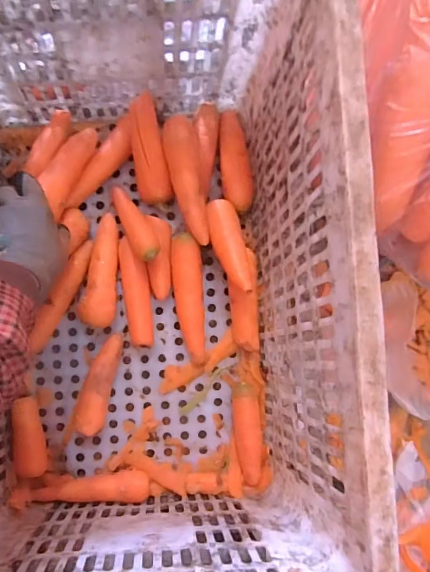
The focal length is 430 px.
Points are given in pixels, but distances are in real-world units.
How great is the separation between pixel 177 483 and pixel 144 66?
18.78 inches

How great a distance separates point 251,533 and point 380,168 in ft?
1.104

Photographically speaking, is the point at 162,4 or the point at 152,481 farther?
the point at 152,481

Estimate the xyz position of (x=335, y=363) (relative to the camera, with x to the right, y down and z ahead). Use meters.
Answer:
(0.087, 0.061, 0.332)

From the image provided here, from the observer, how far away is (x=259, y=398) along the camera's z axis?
53.2 centimetres

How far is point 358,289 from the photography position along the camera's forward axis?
31.1 cm

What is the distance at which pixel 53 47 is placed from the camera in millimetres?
449

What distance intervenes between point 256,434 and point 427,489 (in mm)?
245

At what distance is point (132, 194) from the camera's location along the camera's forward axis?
56.9 centimetres

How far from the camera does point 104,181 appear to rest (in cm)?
56.3

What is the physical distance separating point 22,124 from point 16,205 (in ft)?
0.602

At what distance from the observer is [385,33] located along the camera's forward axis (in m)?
0.388

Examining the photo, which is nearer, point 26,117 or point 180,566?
point 180,566

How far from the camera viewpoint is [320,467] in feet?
1.182

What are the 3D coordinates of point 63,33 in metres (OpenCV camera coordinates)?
(-0.147, -0.233, 0.436)

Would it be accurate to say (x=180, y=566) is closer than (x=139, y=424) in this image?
Yes

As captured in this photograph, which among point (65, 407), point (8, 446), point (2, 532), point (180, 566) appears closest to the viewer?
point (180, 566)

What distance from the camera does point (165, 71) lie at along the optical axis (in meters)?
0.508

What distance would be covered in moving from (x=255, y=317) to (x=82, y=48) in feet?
1.102

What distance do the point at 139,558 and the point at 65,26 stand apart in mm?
489

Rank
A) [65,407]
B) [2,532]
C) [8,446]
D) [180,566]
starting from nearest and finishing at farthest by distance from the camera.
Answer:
[180,566], [2,532], [8,446], [65,407]

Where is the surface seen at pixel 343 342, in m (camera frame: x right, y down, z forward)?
(0.089, 0.044, 0.322)

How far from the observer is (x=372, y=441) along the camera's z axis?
0.294 meters
